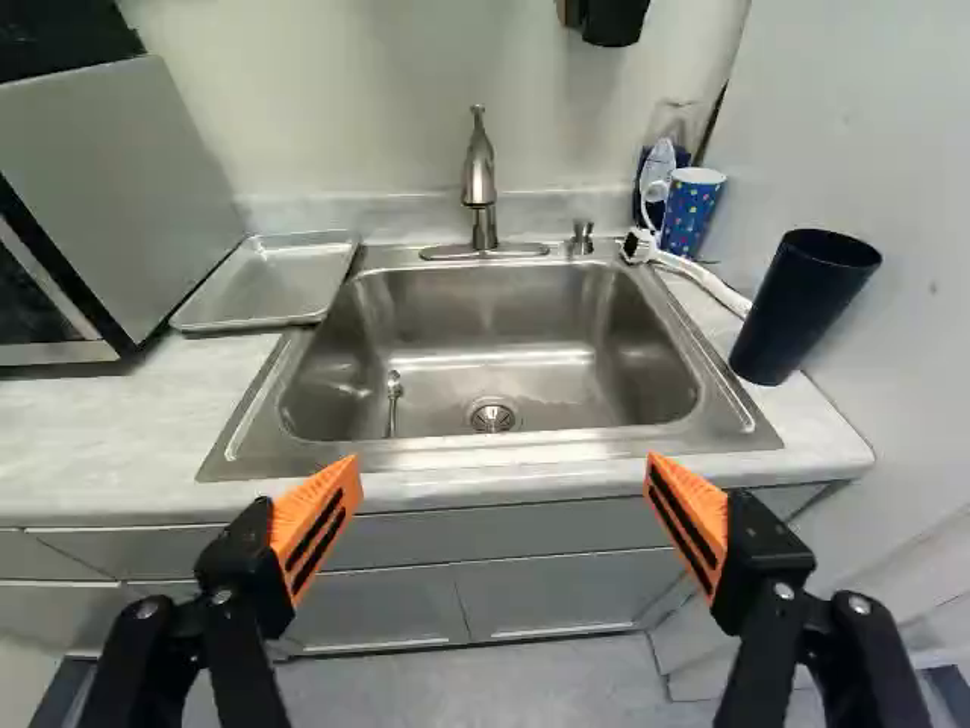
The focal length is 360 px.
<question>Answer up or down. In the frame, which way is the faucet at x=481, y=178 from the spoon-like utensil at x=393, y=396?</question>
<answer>Up.</answer>
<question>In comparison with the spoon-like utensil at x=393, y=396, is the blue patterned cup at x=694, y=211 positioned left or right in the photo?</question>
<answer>Right.</answer>
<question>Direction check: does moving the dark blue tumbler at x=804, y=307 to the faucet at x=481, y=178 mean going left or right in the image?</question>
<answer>Left.</answer>
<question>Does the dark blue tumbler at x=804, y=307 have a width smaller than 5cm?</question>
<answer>No.</answer>
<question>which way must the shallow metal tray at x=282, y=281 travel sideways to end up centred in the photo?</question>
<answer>Right.</answer>
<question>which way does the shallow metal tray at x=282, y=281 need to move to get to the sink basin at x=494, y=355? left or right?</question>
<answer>Right.</answer>
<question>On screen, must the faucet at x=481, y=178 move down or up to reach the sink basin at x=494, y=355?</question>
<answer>Down.</answer>
